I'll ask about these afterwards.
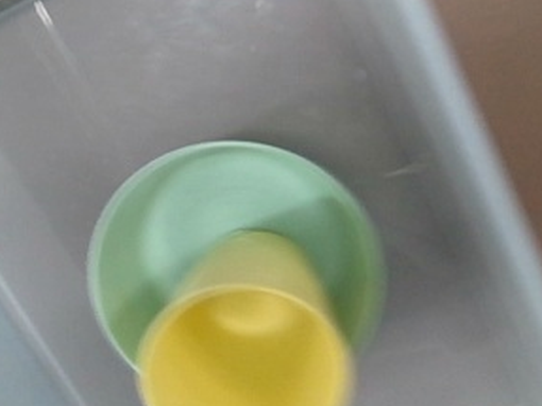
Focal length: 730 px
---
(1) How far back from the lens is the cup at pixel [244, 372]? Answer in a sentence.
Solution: The cup at pixel [244, 372] lies at roughly 317 millimetres from the camera.
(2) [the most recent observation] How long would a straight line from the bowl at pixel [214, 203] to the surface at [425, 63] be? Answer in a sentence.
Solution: The distance separating the bowl at pixel [214, 203] and the surface at [425, 63] is roughly 151 millimetres.
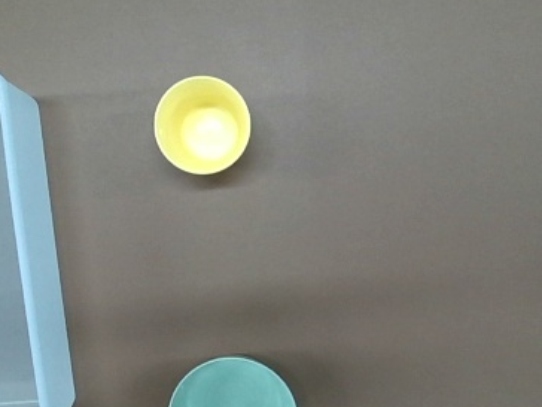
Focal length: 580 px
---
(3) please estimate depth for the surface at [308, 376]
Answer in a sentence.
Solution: Relative to the camera, the surface at [308, 376] sits at a depth of 561 millimetres.
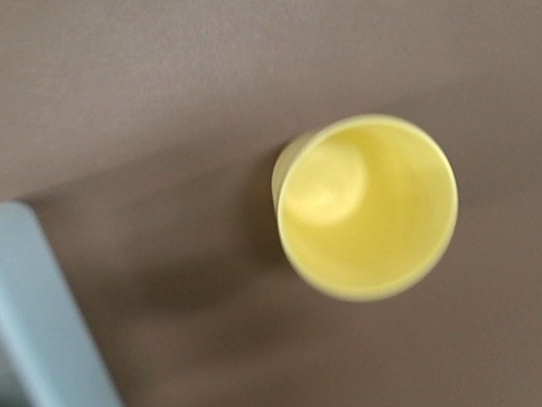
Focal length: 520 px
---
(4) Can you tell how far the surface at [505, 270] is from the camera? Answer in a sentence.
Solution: The surface at [505, 270] appears at a camera distance of 338 millimetres.
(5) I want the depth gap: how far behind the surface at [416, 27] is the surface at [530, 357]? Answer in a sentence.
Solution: Compared with the surface at [416, 27], the surface at [530, 357] is farther from the lens by 55 millimetres.
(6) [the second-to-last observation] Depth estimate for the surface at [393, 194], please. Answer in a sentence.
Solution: In camera coordinates, the surface at [393, 194] has a depth of 555 millimetres.
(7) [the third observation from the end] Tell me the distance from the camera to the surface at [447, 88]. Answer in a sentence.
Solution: The distance between the lens and the surface at [447, 88] is 232 millimetres.
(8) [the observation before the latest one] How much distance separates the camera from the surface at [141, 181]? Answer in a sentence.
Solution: The surface at [141, 181] lies at roughly 544 millimetres from the camera.
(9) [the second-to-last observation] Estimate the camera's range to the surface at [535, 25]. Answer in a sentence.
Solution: Along the camera's viewing axis, the surface at [535, 25] is 553 millimetres out.
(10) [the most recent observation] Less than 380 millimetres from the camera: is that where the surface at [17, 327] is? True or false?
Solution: true
